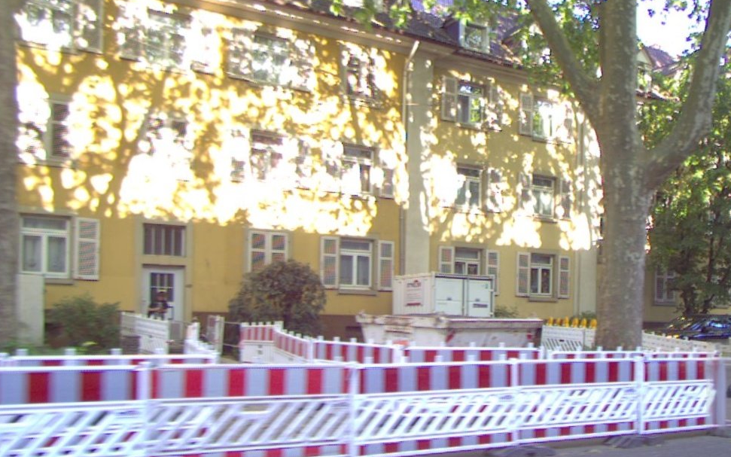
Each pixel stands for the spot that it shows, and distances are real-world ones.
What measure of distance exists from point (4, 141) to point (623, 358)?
809 centimetres

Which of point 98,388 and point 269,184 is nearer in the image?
point 98,388

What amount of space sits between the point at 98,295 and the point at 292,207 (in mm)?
6174

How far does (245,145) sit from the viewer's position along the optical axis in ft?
74.6

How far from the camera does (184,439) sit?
680 cm

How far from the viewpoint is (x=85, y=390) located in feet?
20.7

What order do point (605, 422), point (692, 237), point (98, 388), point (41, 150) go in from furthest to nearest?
point (692, 237) → point (41, 150) → point (605, 422) → point (98, 388)

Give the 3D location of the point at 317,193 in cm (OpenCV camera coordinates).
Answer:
(-149, -100, 2364)

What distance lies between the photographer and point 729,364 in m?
10.3

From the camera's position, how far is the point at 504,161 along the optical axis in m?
27.7

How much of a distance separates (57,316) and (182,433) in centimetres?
1102

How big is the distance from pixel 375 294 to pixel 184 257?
6249mm

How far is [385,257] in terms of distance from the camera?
80.4 feet

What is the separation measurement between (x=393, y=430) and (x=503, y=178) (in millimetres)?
19440

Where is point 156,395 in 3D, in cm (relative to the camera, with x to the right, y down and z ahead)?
(-231, 179, 825)

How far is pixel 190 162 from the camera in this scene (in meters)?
21.9

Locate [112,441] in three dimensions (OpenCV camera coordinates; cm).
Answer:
(-264, 214, 774)

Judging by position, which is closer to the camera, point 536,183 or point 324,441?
point 324,441

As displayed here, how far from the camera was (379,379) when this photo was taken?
24.9 feet

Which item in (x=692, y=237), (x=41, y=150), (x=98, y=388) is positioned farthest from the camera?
(x=692, y=237)

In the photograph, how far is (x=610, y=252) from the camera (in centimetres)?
1387

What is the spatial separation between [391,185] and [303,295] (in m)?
5.95

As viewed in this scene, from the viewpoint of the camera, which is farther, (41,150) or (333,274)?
(333,274)
